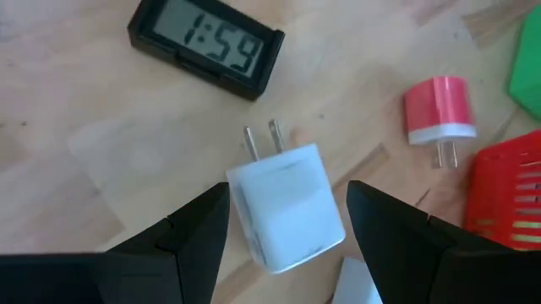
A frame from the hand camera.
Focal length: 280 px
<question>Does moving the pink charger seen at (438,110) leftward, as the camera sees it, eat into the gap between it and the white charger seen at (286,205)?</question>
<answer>yes</answer>
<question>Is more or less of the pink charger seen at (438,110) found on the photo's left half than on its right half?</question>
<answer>less</answer>
